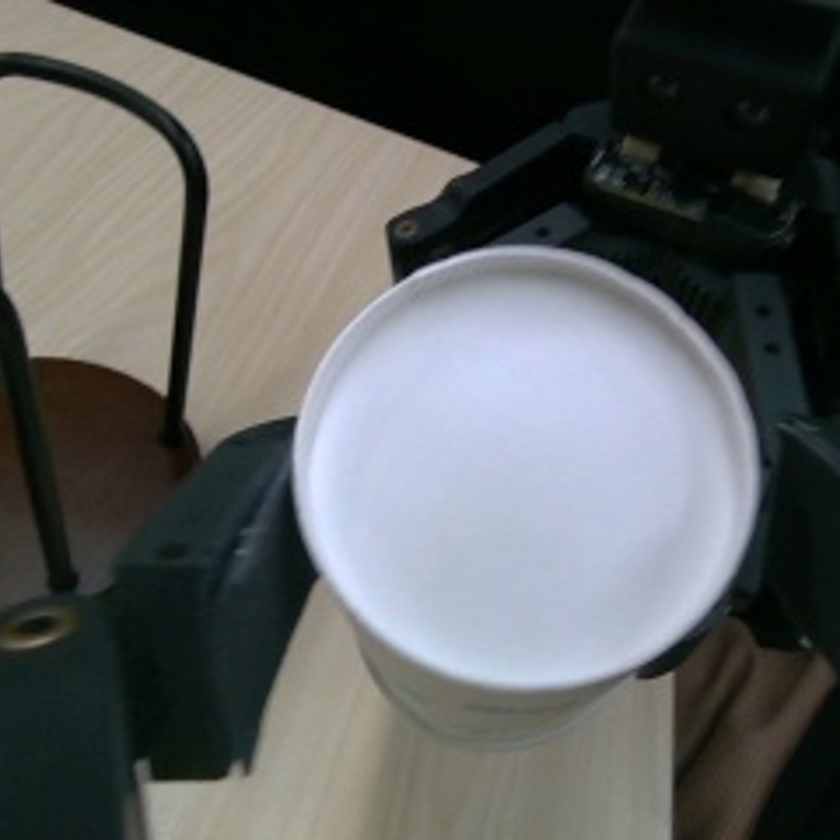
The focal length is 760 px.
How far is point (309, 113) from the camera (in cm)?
50.2
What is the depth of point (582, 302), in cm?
9.1
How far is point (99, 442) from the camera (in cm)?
26.1
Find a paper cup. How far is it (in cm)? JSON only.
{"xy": [526, 442], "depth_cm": 9.8}
